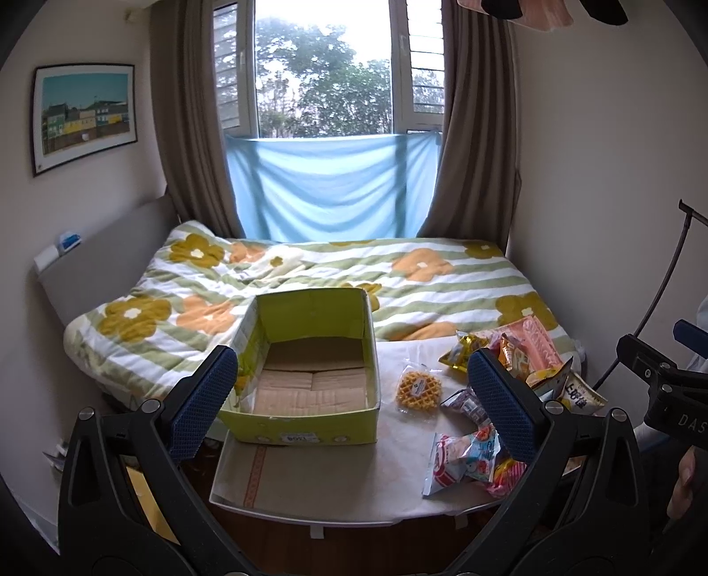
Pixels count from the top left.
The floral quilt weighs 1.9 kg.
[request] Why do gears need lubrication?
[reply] Lubrication reduces friction and wear between the gear teeth.
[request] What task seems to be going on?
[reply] Probably packing snacks into a box
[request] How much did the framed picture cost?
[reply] Can't tell from the photo
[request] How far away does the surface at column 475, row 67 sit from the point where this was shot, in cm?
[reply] Estimated at 102.6 cm.
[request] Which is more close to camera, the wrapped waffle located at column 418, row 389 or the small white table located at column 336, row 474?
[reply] Closer: the small white table
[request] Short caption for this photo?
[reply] Gripper view of a bedroom with snacks and a box
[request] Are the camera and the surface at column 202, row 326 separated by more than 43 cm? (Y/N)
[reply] Y
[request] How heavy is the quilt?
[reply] 1.9 kg
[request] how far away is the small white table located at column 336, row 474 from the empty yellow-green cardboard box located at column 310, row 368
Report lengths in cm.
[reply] 23.1 cm or so.
